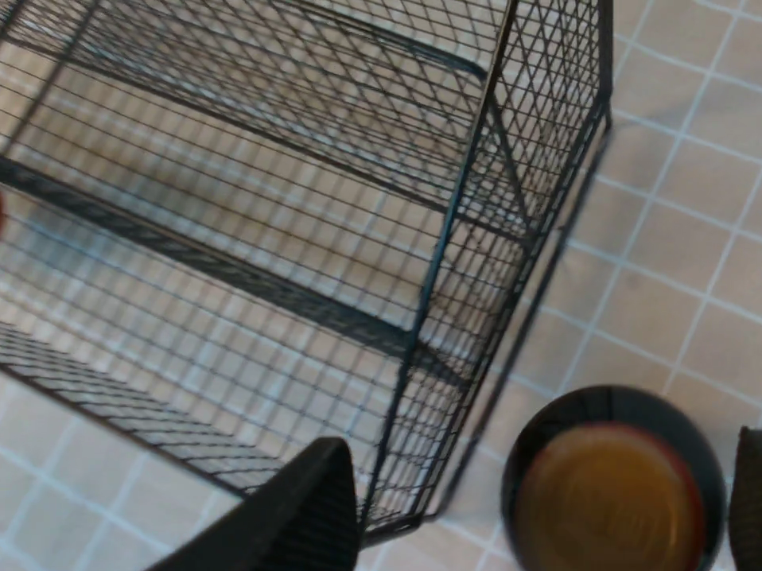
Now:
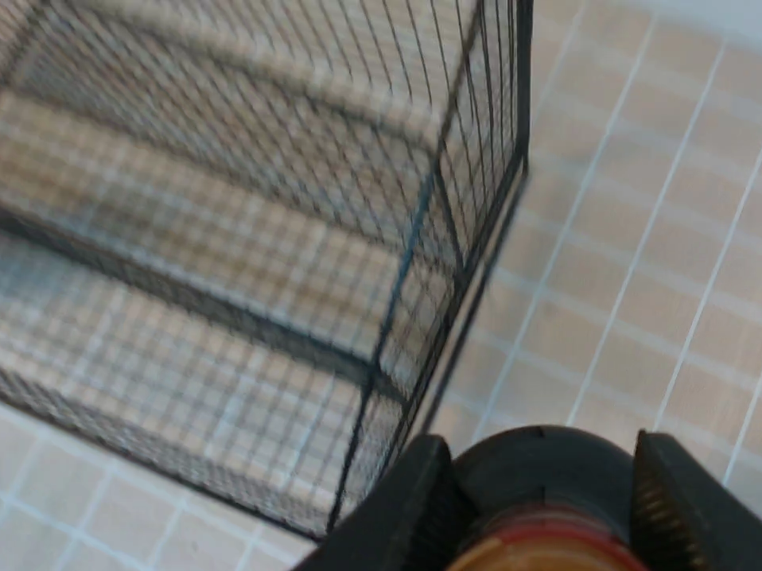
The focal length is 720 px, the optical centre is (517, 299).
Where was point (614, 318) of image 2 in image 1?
[711, 295]
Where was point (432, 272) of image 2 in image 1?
[491, 236]
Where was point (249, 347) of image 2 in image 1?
[295, 320]
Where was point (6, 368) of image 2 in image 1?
[41, 340]
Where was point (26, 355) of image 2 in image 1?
[63, 326]
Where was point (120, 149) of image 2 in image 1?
[168, 117]
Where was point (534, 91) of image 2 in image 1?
[619, 38]
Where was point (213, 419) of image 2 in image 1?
[254, 396]
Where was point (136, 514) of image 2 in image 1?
[167, 504]
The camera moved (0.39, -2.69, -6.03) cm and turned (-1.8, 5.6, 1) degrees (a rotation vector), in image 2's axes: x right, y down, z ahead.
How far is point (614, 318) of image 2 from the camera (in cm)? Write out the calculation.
In image 1: (711, 295)
Lens distortion: small
With the camera's turn undone = (711, 295) rotated by (1.8, -5.6, -1) degrees = (637, 270)
Disparity in y = 270 - 318 = -48 px
Pixels from centre = 270 - 299 = -29 px
Depth = (focal length × move down - pixels from centre × move ahead) / disparity = (720 × (-2.69) - (-29) × (-6.03)) / (-48) = (-1936.8 - 174.87) / (-48) = -2111.67 / (-48) = 44.0 cm
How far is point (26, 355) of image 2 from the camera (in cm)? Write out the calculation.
In image 1: (63, 326)
Lens distortion: small
With the camera's turn undone = (63, 326) rotated by (1.8, -5.6, -1) degrees = (-41, 314)
Disparity in x = -41 - 26 = -67 px
Pixels from centre = -41 - 517 = -558 px
Depth = (focal length × move right - pixels from centre × move ahead) / disparity = (720 × 0.39 - (-558) × (-6.03)) / (-67) = (280.8 - 3364.74) / (-67) = -3083.94 / (-67) = 46.0 cm
